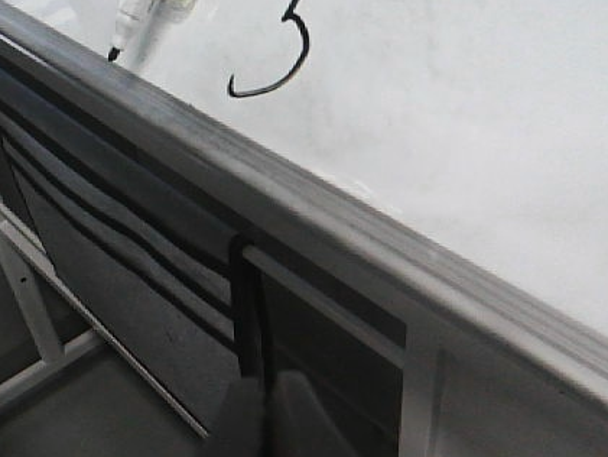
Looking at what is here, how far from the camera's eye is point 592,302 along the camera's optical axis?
237mm

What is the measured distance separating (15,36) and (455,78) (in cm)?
32.5

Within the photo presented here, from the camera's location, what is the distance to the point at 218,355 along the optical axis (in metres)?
0.582

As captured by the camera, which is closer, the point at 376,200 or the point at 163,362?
the point at 376,200

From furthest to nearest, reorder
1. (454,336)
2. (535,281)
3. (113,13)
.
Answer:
(113,13)
(454,336)
(535,281)

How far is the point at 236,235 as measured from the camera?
47.1cm

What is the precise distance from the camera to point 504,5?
272 mm

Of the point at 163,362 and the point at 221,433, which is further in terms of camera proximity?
the point at 163,362

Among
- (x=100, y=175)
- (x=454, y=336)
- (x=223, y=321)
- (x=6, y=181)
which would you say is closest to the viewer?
(x=454, y=336)

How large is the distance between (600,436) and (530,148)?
0.101m

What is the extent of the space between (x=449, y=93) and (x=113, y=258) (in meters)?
0.455

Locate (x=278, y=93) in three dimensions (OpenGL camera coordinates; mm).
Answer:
(-12, 63, -330)

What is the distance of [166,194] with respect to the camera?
1.708ft

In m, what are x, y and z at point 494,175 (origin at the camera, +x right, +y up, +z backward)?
(0.070, 0.019, -0.263)

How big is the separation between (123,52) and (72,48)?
5.0 centimetres

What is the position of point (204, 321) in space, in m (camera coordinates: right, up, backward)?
(-0.081, -0.076, -0.569)

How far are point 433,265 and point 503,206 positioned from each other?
0.109 feet

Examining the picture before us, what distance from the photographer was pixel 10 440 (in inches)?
51.27

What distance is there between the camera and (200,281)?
0.539 m

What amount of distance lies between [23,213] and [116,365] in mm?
577

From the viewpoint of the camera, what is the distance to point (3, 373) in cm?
130.2

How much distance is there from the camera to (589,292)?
23.8 cm
